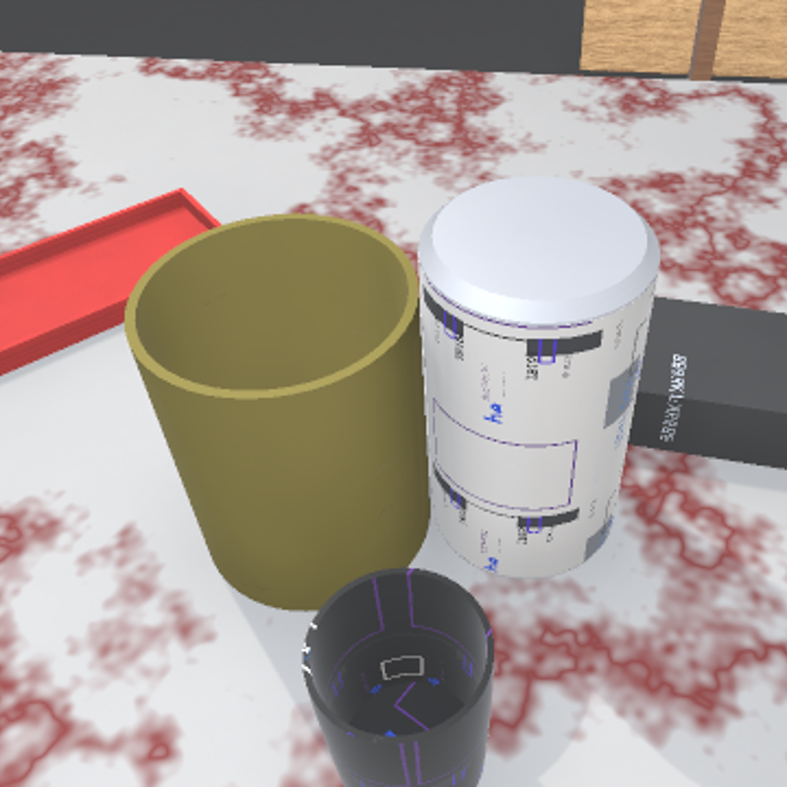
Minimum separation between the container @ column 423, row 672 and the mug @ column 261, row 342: 3.1 centimetres
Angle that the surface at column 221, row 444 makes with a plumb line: 0 degrees
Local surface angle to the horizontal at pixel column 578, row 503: 90 degrees
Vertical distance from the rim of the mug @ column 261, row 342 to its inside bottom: 10.0 centimetres
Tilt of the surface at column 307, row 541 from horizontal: 90 degrees
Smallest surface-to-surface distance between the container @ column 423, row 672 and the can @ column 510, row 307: 4.0 centimetres
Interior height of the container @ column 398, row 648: 5.8 centimetres
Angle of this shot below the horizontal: 45 degrees
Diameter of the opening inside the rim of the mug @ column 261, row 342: 7.7 centimetres
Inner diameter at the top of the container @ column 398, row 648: 4.4 centimetres
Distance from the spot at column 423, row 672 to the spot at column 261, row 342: 12.6 centimetres
